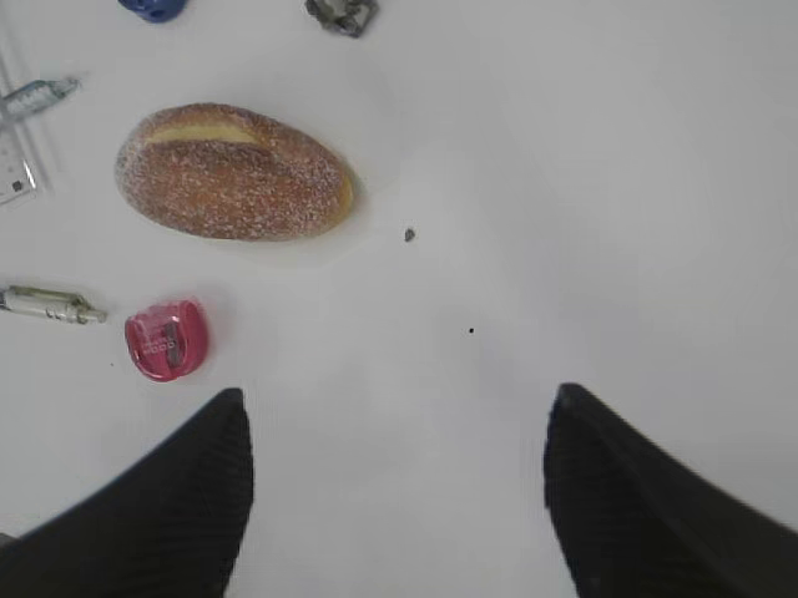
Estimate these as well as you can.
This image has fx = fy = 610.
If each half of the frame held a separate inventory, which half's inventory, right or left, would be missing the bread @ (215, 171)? Right.
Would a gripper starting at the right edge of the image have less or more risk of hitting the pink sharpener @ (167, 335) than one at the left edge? Less.
